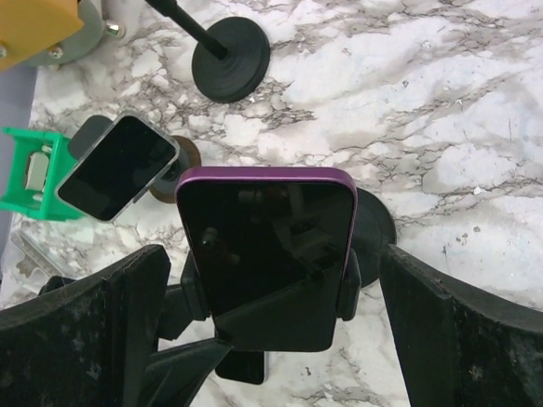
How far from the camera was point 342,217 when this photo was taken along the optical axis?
147 millimetres

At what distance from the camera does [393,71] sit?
1.275 ft

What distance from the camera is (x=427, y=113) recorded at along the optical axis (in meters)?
0.369

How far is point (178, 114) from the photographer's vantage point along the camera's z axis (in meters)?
0.516

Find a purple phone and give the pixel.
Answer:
(264,237)

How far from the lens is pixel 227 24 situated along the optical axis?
1.545 ft

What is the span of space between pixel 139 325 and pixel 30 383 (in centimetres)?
5.1

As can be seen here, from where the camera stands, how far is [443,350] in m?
0.086

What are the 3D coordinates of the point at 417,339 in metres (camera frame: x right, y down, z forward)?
(0.043, 0.040, 0.104)

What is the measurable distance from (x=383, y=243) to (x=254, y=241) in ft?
0.783

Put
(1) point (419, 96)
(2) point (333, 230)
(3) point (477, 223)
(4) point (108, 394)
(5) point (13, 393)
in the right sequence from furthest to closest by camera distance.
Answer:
(1) point (419, 96), (3) point (477, 223), (2) point (333, 230), (4) point (108, 394), (5) point (13, 393)

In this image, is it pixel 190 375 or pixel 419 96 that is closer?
pixel 190 375

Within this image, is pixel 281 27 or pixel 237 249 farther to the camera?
pixel 281 27

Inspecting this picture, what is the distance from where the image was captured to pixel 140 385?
123 millimetres

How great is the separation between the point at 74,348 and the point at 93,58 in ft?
2.092

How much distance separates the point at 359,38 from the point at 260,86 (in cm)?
13.0

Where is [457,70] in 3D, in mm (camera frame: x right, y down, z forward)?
(188, -135, 360)

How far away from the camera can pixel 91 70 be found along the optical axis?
1.991ft
